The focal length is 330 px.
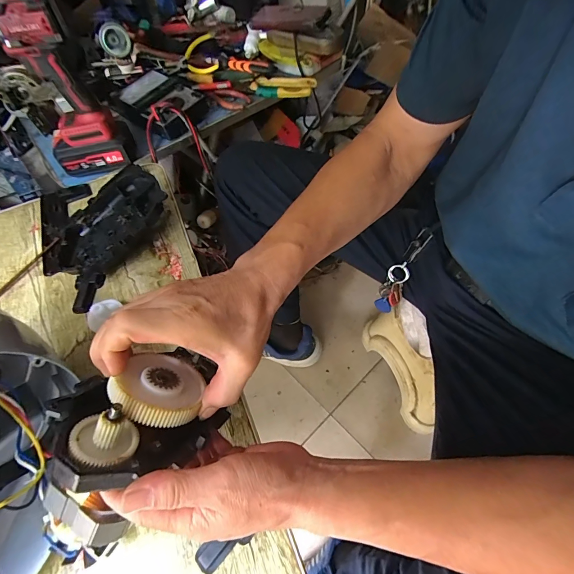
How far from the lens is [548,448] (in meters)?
0.352

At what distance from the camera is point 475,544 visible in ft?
0.731

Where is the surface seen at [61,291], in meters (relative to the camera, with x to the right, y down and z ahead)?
(-0.321, 0.006, 0.475)

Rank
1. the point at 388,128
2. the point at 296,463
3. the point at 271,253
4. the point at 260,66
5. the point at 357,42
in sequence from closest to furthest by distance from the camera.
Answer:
the point at 296,463 < the point at 271,253 < the point at 388,128 < the point at 260,66 < the point at 357,42

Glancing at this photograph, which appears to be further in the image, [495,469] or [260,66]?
[260,66]

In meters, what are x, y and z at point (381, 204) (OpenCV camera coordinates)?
(0.107, -0.093, 0.378)

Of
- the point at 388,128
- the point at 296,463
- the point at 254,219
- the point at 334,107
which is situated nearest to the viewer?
the point at 296,463

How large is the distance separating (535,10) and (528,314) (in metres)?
0.240

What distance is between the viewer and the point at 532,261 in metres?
0.300

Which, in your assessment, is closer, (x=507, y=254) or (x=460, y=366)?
(x=507, y=254)

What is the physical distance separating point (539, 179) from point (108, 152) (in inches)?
24.52

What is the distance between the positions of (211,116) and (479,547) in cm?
75.6

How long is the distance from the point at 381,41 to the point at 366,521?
1276 millimetres

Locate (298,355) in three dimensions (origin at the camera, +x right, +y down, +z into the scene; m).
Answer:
(0.027, 0.168, 0.813)

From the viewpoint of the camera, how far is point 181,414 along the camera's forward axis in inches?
10.33

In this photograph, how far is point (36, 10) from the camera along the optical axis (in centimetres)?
43.5

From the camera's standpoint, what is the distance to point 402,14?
1.230 m

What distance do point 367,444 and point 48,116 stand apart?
0.968 m

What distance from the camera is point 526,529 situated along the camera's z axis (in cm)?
22.0

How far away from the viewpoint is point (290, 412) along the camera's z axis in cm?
81.1

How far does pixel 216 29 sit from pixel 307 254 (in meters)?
0.828

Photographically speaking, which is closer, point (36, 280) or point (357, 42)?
point (36, 280)

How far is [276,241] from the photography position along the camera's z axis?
325 millimetres
